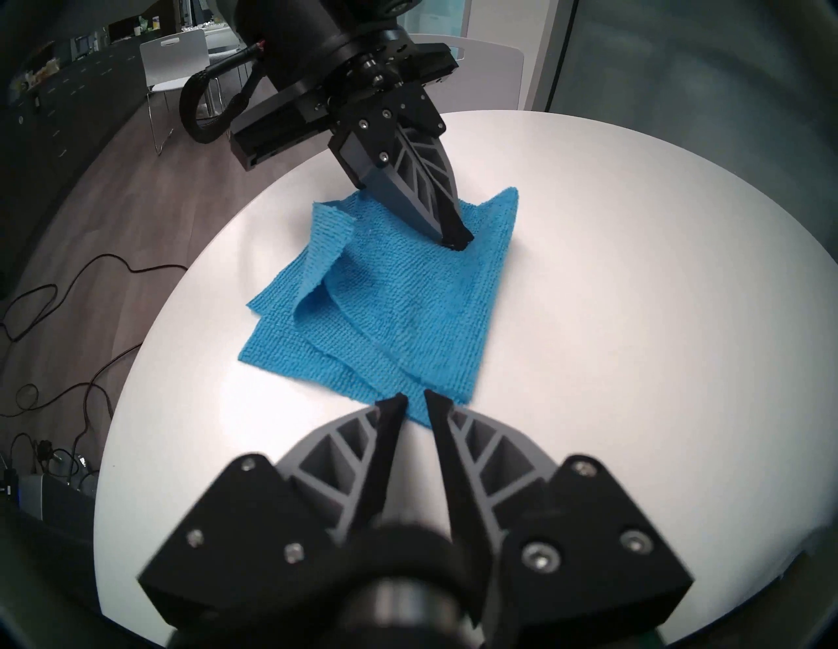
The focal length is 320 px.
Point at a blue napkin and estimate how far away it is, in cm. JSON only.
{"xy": [379, 312], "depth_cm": 15.2}
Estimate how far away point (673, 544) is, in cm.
9.5
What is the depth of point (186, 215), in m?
1.50
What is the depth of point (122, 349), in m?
0.96
